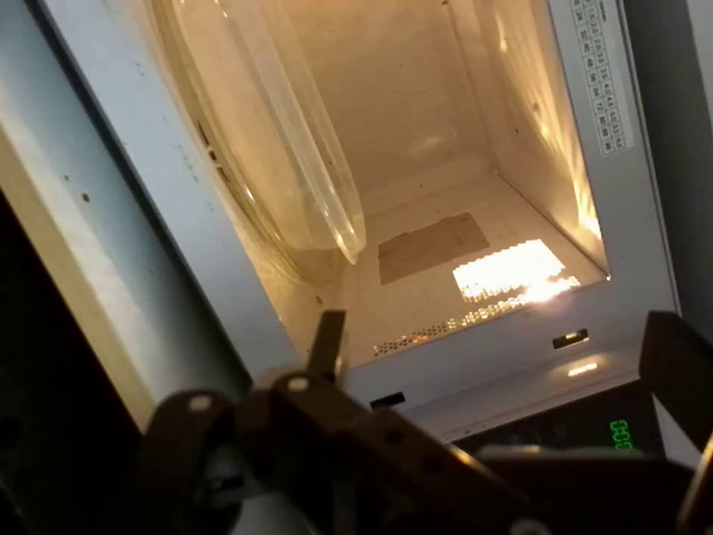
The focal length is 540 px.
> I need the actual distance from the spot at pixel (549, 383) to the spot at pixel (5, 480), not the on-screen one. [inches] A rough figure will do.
13 inches.
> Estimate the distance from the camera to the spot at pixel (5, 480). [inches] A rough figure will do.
12 inches.
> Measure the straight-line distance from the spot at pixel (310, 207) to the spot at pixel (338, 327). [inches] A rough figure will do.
9 inches.
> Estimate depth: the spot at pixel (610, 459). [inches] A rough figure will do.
4 inches.
